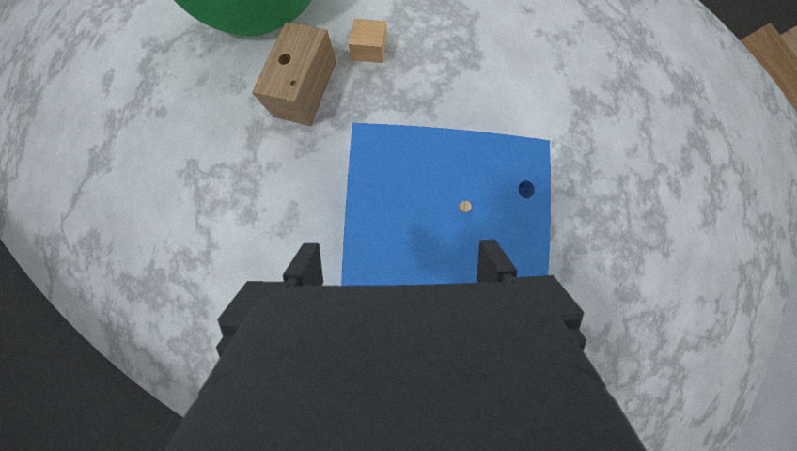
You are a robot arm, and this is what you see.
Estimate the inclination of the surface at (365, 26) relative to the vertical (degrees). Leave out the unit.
90

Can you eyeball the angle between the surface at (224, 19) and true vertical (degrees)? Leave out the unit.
8

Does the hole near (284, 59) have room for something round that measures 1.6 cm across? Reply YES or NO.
NO

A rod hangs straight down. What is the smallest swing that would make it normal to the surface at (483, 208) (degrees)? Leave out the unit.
0

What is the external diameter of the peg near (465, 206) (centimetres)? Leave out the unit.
0.8

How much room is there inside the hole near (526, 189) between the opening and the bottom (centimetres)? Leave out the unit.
2.1

